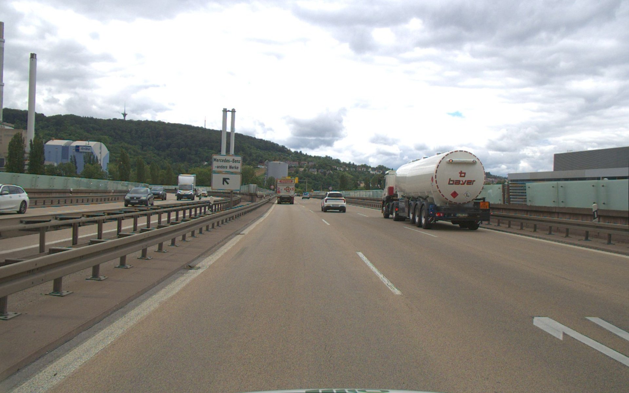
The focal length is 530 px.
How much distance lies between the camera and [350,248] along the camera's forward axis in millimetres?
15059

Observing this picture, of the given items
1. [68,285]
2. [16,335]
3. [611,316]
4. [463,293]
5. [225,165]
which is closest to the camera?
[16,335]

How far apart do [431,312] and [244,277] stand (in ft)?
12.9

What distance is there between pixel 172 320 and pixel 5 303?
1.81 m

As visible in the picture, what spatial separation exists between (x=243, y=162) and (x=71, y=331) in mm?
23556

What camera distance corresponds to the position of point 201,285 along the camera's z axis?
8.82 m

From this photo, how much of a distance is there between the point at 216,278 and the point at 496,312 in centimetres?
488

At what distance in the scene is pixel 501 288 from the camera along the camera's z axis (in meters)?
8.88

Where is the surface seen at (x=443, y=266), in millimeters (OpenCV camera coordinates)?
(2701, 1526, 11536)

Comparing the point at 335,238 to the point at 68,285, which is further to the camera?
the point at 335,238

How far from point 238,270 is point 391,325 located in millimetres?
5018

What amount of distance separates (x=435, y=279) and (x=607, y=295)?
9.26 ft

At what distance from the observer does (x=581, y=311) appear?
23.5 feet

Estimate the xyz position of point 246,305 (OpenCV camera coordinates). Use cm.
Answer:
(-102, 148, 736)

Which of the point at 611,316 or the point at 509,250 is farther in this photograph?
the point at 509,250

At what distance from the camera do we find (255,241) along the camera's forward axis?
16.6m

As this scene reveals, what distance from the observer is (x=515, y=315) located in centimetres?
691

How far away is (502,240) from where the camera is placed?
18.2m

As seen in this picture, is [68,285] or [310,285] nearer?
[68,285]

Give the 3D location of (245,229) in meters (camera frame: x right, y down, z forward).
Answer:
(-3.09, 1.43, 22.00)

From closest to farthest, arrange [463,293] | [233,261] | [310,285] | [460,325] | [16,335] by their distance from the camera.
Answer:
1. [16,335]
2. [460,325]
3. [463,293]
4. [310,285]
5. [233,261]

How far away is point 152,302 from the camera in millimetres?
7404

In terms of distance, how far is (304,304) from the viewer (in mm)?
7435
